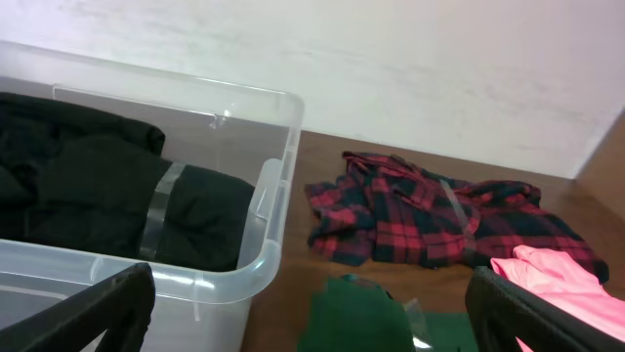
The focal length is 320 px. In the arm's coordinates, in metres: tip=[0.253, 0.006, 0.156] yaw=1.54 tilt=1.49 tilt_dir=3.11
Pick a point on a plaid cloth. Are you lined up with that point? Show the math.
Plaid cloth: at (387, 215)
Going straight down, the gripper lands: below the image
Offset right in the image ≈ 0.100 m
Offset up in the image ≈ 0.222 m
Image right, in the arm's axes = (cos(yaw), sin(yaw)) = (cos(1.54), sin(1.54)) = (0.031, 1.000)
Image up, in the arm's axes = (-sin(yaw), cos(yaw)) = (-1.000, 0.031)
Move = offset right × image right + offset up × image up = 0.100 × (0.031, 1.000) + 0.222 × (-1.000, 0.031) = (-0.219, 0.107) m
New position = tip + move = (0.253, 0.006) + (-0.219, 0.107) = (0.034, 0.113) m
Distance to move = √((-0.219)² + 0.107²) = 0.244 m
Lined up (within 0.02 m)? 0.244 ≥ 0.02, so no
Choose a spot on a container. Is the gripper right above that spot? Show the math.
Container: at (229, 123)
Going straight down, the gripper lands: below the image
Offset right in the image ≈ -0.090 m
Offset up in the image ≈ 0.283 m
Image right, in the arm's axes = (cos(yaw), sin(yaw)) = (cos(1.54), sin(1.54)) = (0.031, 1.000)
Image up, in the arm's axes = (-sin(yaw), cos(yaw)) = (-1.000, 0.031)
Move = offset right × image right + offset up × image up = -0.090 × (0.031, 1.000) + 0.283 × (-1.000, 0.031) = (-0.286, -0.081) m
New position = tip + move = (0.253, 0.006) + (-0.286, -0.081) = (-0.033, -0.075) m
Distance to move = √((-0.286)² + (-0.081)²) = 0.297 m
Lined up (within 0.02 m)? 0.297 ≥ 0.02, so no
